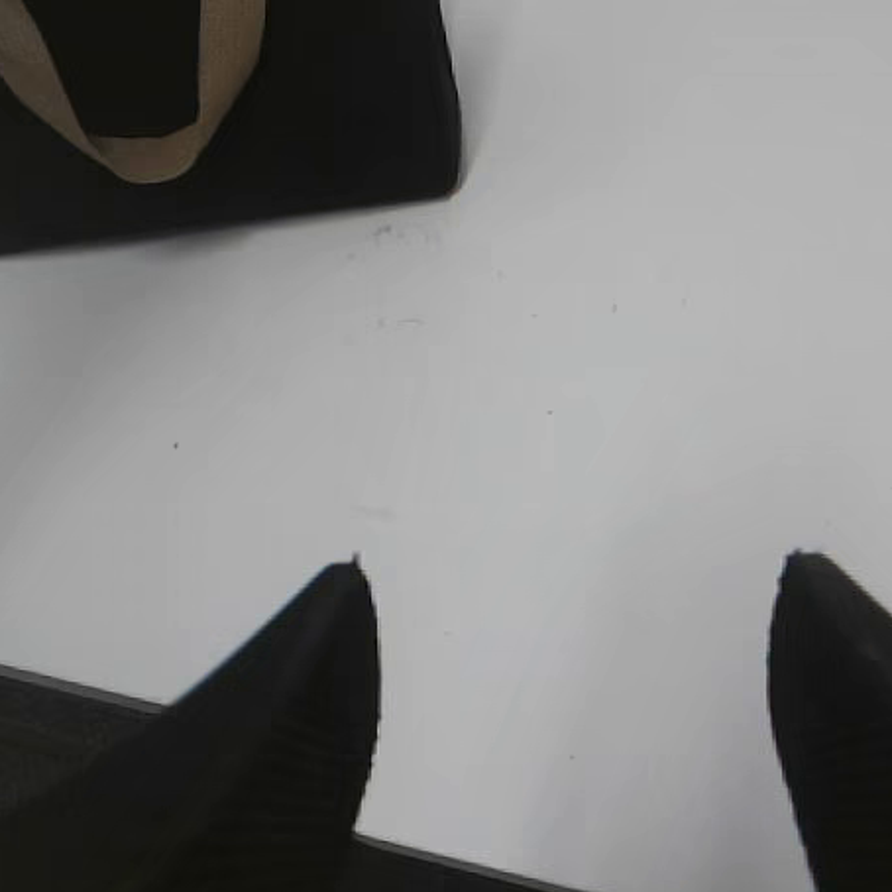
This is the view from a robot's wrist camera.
Prompt: Robot, how far are your fingertips from the tan handle at pixel (2, 28) (millimetres)?
Response: ~384 millimeters

